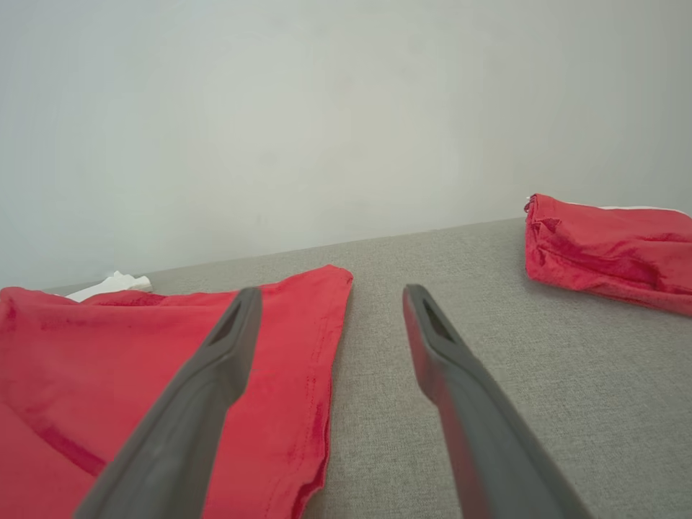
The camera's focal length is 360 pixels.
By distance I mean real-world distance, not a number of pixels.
The direct distance between the point at column 421, row 177 and the point at column 54, row 174 works out to 611 mm.
Of the point at column 498, row 369 and the point at column 54, row 174, the lower depth value goes to the point at column 498, row 369.
Along the camera's viewing axis, the point at column 154, row 101 is 550 mm out.
